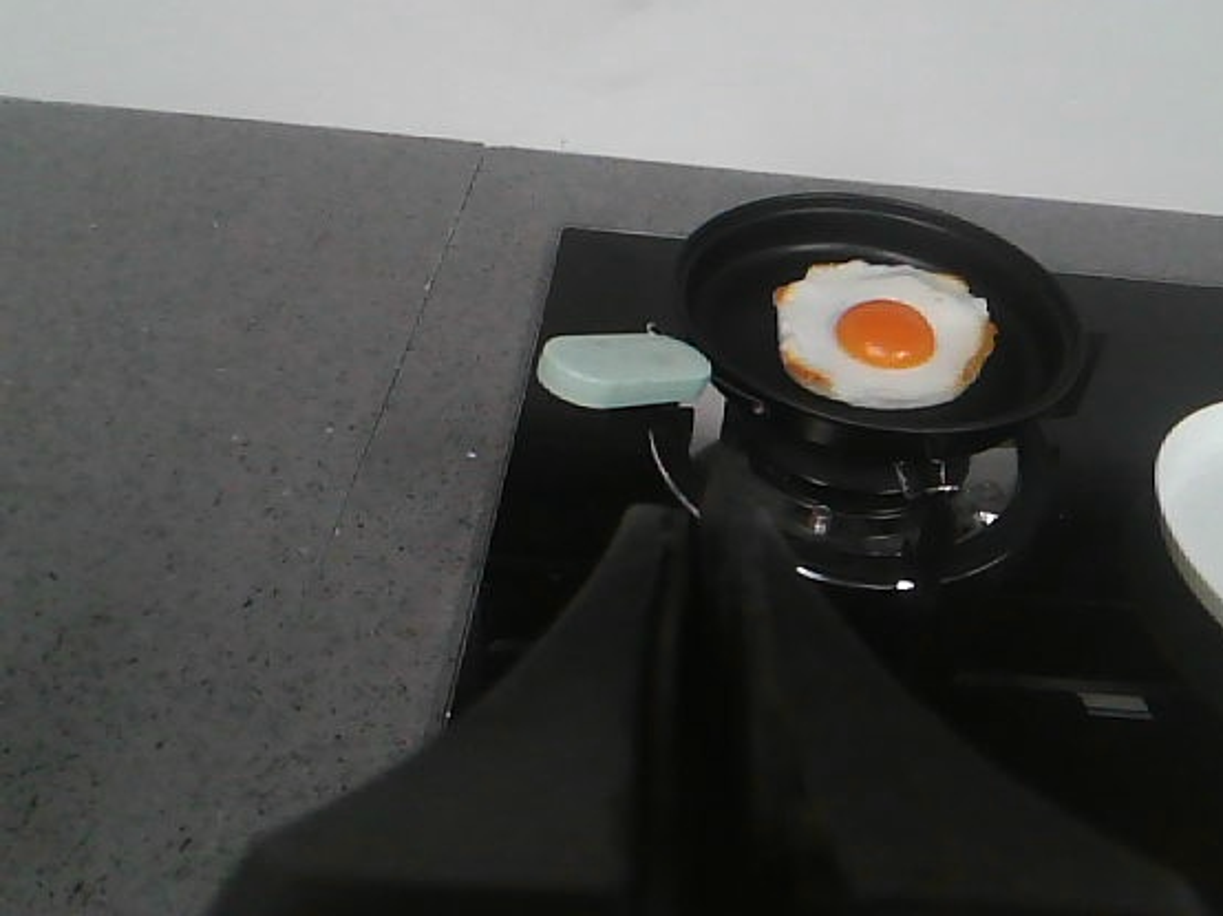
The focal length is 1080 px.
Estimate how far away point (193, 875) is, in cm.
31.5
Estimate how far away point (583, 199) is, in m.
0.657
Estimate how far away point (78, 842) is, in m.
0.319
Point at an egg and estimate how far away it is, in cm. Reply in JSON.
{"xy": [875, 336], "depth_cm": 42.9}
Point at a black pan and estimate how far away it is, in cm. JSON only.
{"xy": [762, 243], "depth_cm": 48.5}
